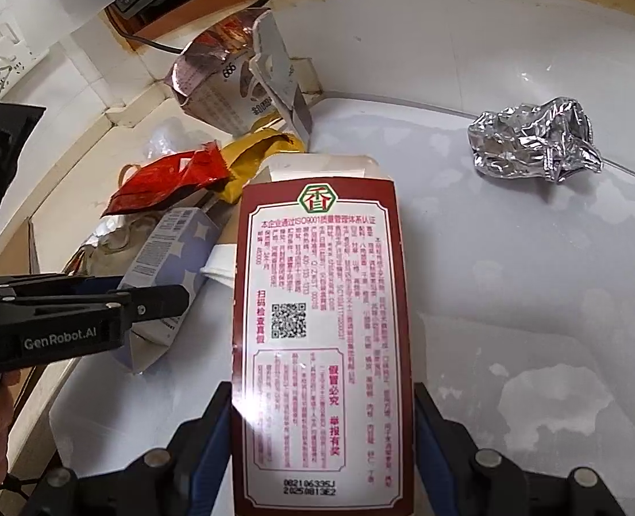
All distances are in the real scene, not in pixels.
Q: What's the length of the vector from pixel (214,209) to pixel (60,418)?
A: 21.4 cm
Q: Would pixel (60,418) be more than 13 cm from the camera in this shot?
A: yes
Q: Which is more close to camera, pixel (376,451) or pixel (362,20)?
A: pixel (376,451)
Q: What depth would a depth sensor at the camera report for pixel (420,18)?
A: 19.2 cm
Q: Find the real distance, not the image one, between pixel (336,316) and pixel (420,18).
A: 21.2 cm
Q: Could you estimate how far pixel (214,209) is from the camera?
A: 26.6 cm
